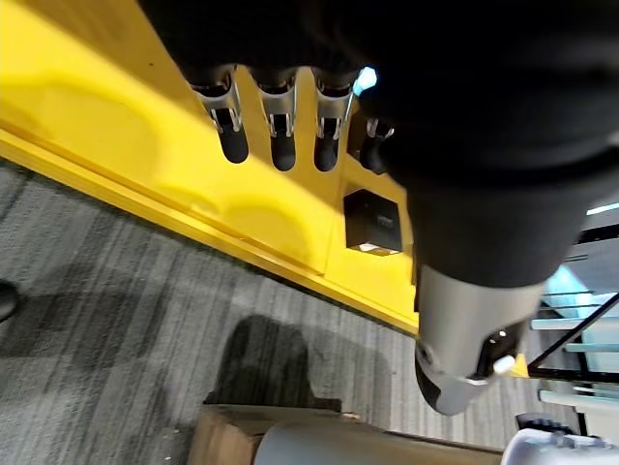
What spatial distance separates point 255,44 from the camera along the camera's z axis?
7.0 centimetres

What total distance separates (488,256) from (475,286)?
1.1cm

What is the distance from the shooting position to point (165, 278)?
0.51 m

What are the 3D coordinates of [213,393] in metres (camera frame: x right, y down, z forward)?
(-0.184, 0.269, 0.511)

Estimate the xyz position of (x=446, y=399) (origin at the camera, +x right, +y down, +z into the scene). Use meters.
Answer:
(0.055, 0.068, 0.125)

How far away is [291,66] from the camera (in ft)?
0.26

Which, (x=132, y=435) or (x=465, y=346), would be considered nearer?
(x=465, y=346)

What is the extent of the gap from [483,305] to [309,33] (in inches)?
3.09

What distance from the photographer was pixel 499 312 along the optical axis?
7.8cm

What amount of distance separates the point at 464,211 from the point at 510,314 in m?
0.04

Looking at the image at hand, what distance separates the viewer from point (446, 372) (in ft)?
0.35

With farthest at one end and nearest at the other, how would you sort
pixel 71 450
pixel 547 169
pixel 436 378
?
1. pixel 71 450
2. pixel 436 378
3. pixel 547 169

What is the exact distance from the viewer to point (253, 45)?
7.1 cm

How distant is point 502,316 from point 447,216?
1.40 inches

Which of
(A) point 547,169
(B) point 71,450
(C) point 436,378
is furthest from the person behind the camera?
(B) point 71,450

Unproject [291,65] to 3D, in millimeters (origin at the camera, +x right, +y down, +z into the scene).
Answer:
(-7, -47, 78)

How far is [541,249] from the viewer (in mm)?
63

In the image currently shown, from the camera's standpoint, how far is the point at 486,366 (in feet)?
0.32

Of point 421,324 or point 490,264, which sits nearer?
point 490,264

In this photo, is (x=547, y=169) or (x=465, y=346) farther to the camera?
(x=465, y=346)

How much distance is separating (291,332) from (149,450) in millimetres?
299

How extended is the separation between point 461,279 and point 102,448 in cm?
58.2

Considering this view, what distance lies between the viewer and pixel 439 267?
0.254 ft
